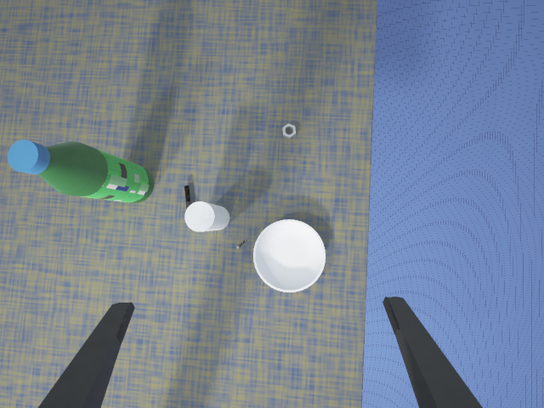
(1) How much distance separates the camera from the cylinder located at (206, 217)?
Solution: 346 mm.
(2) Distance from camera: which is greater, the bolt located at (187, 196) or the bottle located at (82, 171)?
Solution: The bolt.
(3) Which one is farther, camera-wise: the bowl located at (289, 256) or pixel (490, 167)?
Solution: Pixel (490, 167).
(4) the depth at the nut located at (291, 127)?
Solution: 431 mm.
